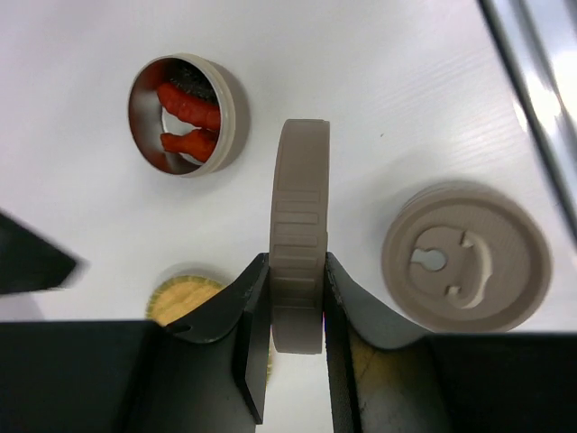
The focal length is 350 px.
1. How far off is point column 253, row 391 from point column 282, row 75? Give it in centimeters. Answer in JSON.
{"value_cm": 30.5}
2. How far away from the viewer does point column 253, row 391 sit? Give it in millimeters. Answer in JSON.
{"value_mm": 88}
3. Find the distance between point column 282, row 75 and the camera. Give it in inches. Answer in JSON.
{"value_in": 13.2}
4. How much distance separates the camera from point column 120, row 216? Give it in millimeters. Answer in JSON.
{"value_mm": 451}
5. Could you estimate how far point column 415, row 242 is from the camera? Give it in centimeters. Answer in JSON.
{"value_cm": 27.0}
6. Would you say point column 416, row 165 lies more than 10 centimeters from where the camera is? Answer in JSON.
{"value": true}
